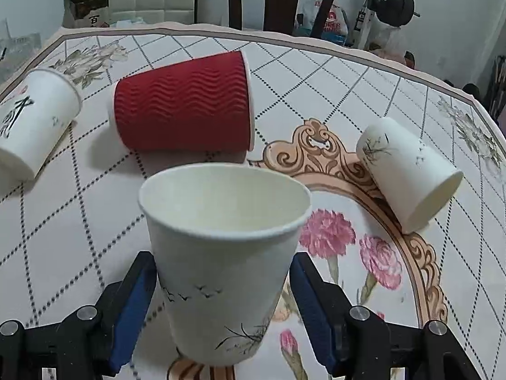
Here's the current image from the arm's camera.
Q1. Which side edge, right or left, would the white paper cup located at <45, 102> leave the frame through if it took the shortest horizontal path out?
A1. left

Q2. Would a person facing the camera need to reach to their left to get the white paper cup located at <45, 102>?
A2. no

